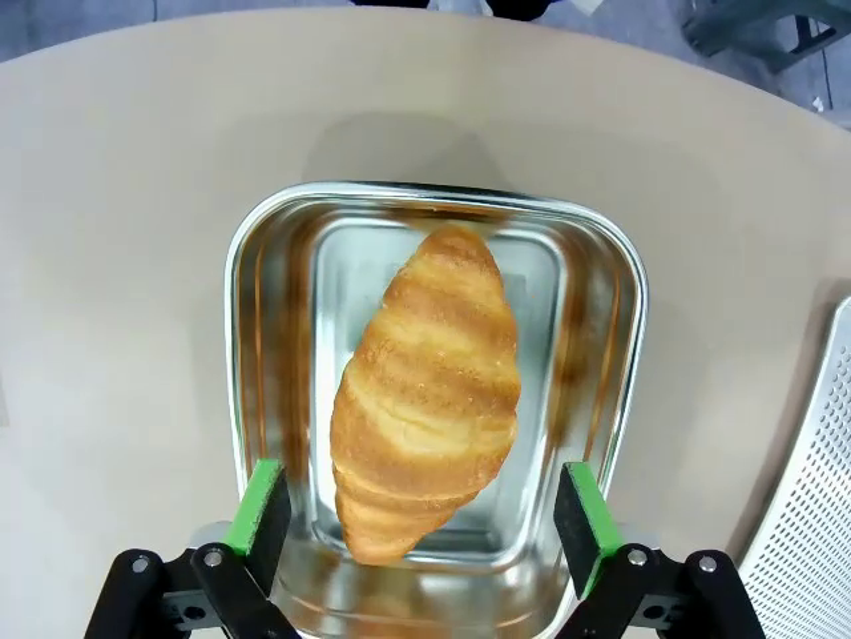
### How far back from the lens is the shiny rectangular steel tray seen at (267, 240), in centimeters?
14.8 cm.

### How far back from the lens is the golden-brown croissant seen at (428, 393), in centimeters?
15.5 cm.

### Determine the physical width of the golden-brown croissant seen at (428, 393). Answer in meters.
0.066 m.

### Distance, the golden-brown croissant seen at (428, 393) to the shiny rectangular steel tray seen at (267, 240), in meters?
0.072 m.

